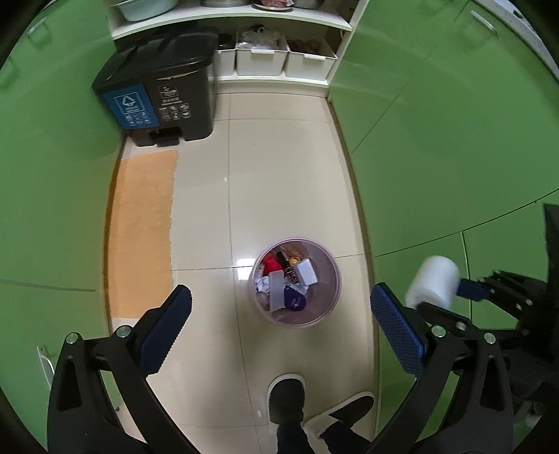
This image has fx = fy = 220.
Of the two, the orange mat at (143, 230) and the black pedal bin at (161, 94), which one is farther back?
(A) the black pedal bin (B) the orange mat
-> B
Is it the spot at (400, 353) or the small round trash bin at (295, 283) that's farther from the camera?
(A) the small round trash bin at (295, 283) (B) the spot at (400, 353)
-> A
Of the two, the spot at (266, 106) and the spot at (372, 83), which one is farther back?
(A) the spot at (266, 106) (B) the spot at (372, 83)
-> A
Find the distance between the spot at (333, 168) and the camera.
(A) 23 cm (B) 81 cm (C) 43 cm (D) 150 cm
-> B
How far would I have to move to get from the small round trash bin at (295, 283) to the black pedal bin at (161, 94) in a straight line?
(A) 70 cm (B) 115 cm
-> A
